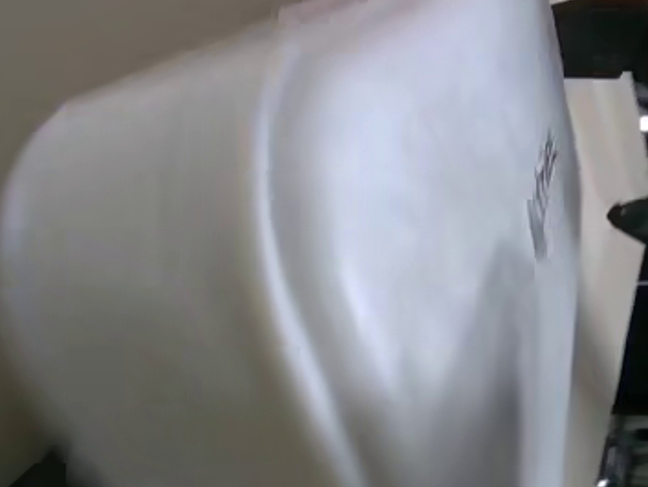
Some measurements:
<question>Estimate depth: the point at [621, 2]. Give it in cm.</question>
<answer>~22.8 cm</answer>
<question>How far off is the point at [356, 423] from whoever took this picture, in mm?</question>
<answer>~60 mm</answer>
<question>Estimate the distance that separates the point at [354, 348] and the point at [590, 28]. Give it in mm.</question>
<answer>~202 mm</answer>
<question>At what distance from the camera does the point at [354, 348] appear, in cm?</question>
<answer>~6.1 cm</answer>
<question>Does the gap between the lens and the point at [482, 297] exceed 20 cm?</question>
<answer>nope</answer>
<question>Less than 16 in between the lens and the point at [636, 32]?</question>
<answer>yep</answer>
